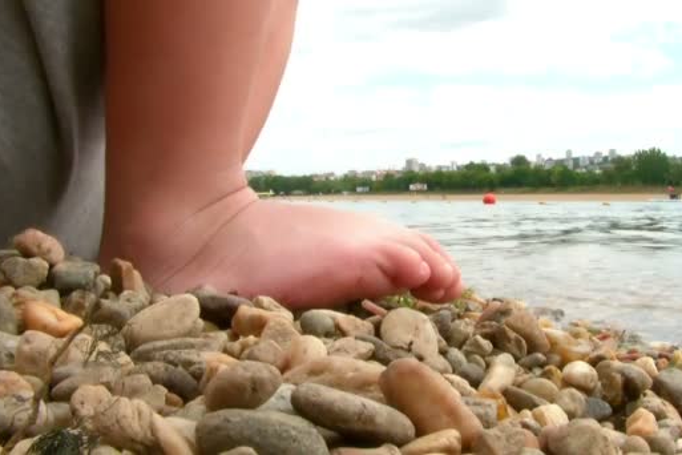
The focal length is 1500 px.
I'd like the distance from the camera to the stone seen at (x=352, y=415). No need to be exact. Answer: ~17 in.
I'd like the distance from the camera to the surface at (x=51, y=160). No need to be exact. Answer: ~26 in.
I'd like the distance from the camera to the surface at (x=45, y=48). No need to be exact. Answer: ~24 in.
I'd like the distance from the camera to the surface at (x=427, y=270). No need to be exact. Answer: ~26 in.
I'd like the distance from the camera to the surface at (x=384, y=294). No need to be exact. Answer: ~26 in.
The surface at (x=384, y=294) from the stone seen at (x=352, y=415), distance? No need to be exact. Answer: ~8 in.
